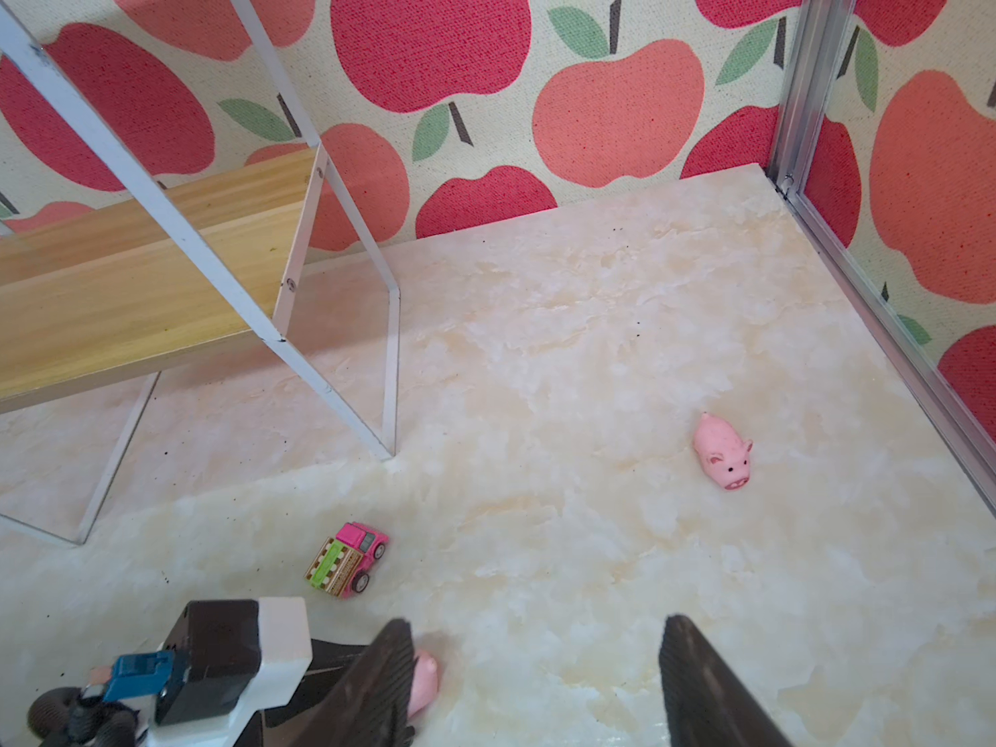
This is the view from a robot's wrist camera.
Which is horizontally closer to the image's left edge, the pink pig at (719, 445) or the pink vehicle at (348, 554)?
the pink vehicle
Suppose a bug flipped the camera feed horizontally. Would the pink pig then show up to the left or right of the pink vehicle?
left
